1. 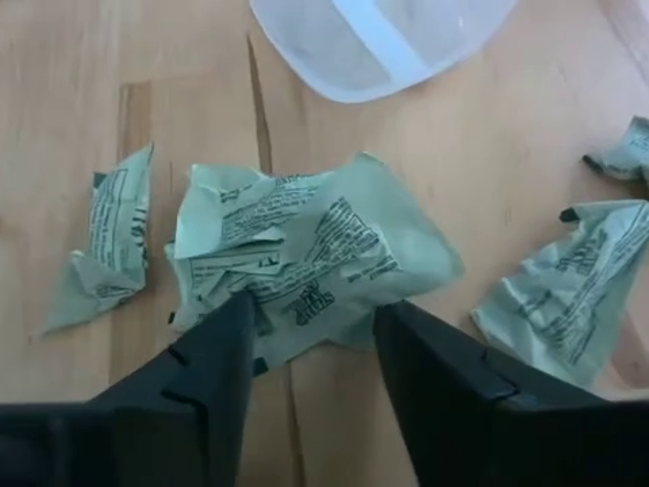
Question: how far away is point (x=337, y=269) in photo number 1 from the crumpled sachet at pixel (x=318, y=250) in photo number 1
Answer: 0.006m

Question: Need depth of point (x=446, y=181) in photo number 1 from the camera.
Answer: 0.128m

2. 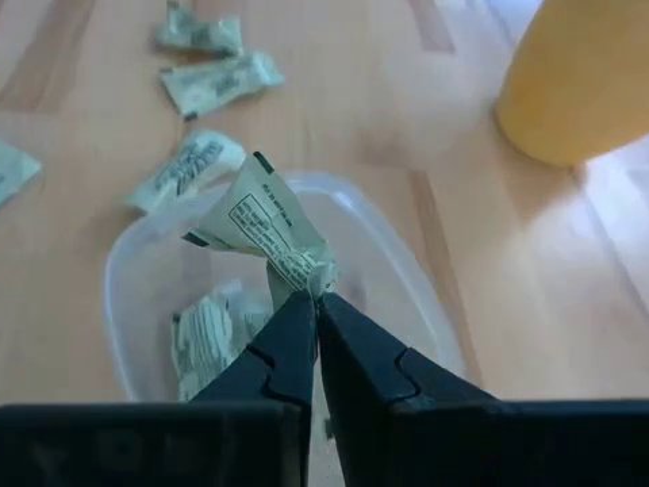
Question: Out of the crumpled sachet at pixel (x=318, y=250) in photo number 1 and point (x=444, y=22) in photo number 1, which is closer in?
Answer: the crumpled sachet at pixel (x=318, y=250) in photo number 1

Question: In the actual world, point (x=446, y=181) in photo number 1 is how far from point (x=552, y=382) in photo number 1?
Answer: 0.071m

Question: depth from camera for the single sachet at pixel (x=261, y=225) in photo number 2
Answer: 0.107m

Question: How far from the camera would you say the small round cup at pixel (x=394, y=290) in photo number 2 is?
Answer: 0.190m

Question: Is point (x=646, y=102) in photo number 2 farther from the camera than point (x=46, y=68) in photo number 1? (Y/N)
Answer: Y

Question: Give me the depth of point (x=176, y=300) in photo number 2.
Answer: 0.162m

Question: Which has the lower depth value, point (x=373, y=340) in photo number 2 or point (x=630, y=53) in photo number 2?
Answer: point (x=373, y=340) in photo number 2

